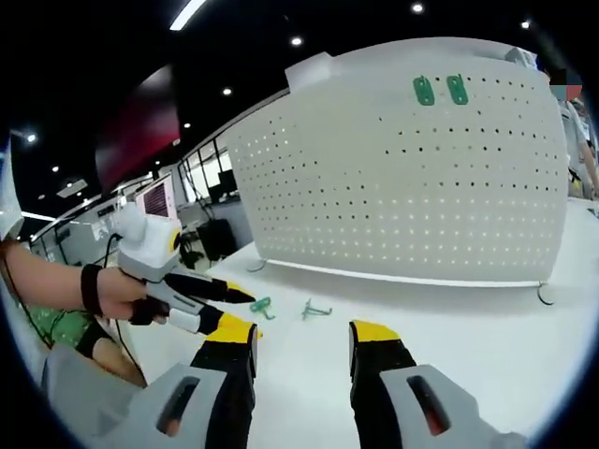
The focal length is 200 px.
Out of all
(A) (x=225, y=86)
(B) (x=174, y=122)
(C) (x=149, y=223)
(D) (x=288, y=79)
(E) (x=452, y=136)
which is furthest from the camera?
(A) (x=225, y=86)

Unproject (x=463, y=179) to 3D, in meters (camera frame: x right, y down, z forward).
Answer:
(0.229, -0.074, 0.205)

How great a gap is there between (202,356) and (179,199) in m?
6.56

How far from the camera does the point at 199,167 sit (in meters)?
5.13

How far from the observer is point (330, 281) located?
1.294ft

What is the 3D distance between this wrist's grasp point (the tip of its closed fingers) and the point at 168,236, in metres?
0.16

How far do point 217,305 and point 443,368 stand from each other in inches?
16.89

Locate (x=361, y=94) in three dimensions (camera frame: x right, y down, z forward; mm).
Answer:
(89, -206, 238)

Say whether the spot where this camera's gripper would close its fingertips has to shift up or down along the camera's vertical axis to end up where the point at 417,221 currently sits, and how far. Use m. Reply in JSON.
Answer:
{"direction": "up", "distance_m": 0.071}

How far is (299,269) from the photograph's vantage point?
1.523 feet

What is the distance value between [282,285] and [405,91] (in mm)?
429

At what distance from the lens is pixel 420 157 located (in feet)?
0.76

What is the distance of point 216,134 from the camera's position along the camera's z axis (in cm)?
442.8

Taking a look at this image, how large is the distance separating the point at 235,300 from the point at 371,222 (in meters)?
0.25

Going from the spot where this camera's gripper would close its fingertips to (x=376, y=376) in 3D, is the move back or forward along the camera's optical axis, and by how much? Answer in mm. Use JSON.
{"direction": "back", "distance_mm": 73}

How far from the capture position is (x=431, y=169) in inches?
9.06

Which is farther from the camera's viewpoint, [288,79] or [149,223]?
[288,79]

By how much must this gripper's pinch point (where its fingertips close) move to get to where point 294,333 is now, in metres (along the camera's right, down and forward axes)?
(-0.024, 0.105, 0.154)

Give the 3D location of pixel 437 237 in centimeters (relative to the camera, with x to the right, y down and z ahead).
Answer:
(21.4, 0.9, 26.2)

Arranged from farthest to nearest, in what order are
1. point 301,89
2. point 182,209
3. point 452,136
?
point 182,209
point 301,89
point 452,136

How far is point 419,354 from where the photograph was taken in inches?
7.19

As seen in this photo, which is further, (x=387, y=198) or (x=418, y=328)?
(x=387, y=198)

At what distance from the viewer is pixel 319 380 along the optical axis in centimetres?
19.3

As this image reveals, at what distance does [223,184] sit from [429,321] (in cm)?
295.9

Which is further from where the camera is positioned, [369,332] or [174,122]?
[174,122]

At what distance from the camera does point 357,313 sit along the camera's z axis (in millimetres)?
290
